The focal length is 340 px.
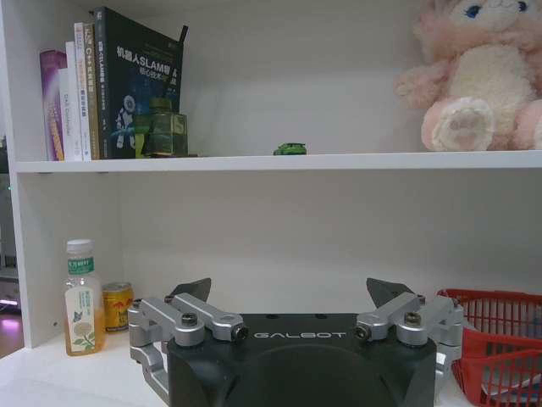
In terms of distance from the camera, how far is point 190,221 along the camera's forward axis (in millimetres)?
750

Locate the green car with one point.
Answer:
(290, 150)

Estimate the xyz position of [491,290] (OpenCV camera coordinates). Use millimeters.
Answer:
(388, 147, 580)

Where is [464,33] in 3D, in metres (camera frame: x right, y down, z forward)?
(0.266, -0.239, 0.454)

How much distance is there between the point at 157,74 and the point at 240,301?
50.5cm

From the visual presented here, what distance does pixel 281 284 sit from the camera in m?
0.697

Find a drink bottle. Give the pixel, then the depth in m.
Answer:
(82, 297), 0.576 m

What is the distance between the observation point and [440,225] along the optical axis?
1.949ft

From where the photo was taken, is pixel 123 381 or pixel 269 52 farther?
pixel 269 52

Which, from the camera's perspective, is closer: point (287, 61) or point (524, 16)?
point (524, 16)

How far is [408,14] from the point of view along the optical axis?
573 mm

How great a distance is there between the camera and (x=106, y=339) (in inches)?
25.35

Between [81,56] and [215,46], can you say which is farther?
[215,46]

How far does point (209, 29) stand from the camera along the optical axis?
0.689 meters

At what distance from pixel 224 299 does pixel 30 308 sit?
36.7cm

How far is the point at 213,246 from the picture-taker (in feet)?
2.422

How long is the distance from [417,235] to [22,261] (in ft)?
2.361

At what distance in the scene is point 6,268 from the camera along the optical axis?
99.78 inches

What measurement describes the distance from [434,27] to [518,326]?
0.502 meters
